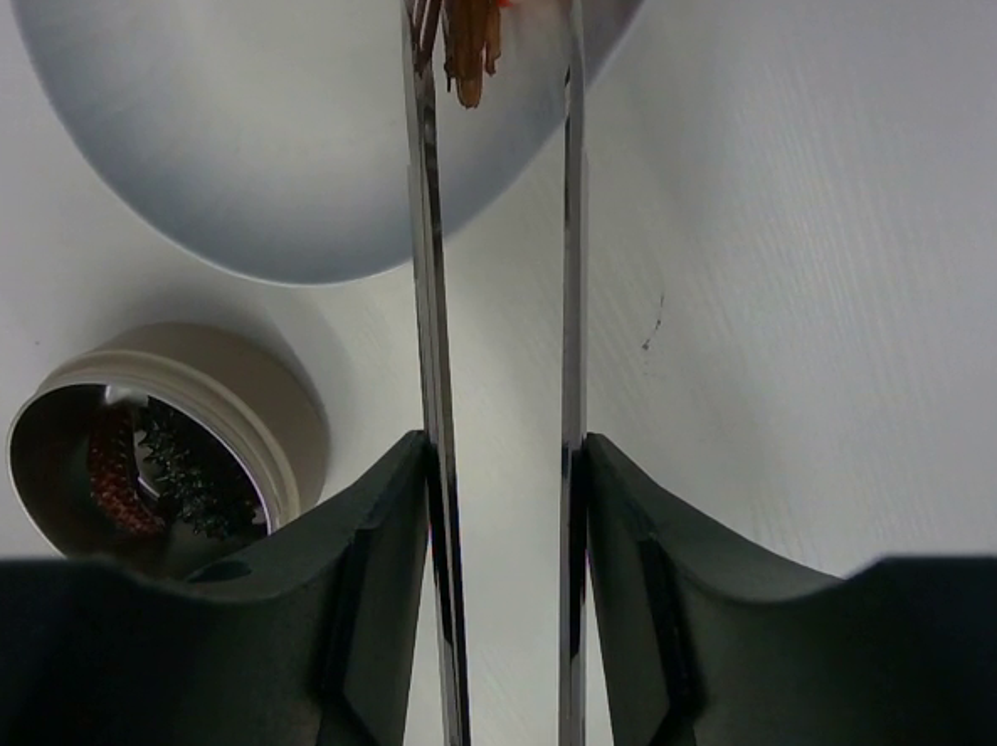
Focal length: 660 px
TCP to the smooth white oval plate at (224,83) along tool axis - 14 centimetres
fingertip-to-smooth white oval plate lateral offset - 10 centimetres to the left
